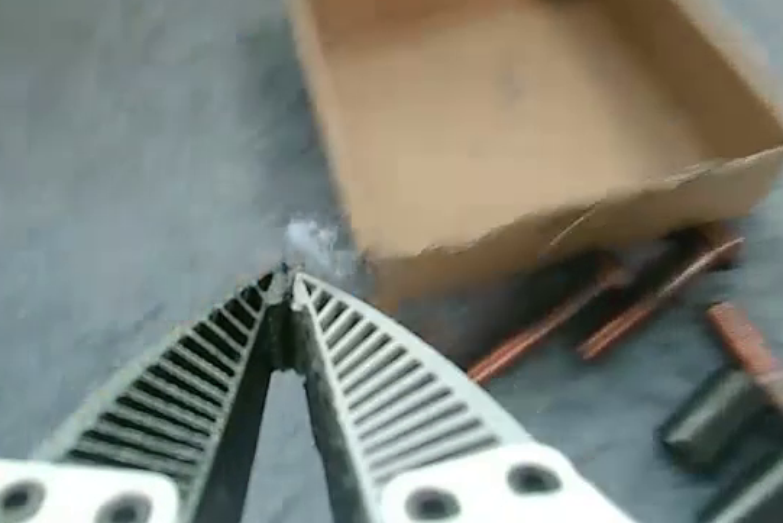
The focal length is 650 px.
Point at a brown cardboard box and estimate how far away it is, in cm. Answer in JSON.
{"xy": [533, 97], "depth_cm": 30.0}
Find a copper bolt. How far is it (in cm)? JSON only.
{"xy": [707, 247], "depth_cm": 23.7}
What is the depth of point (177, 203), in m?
0.304
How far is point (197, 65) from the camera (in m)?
0.354
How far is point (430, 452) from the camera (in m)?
0.082
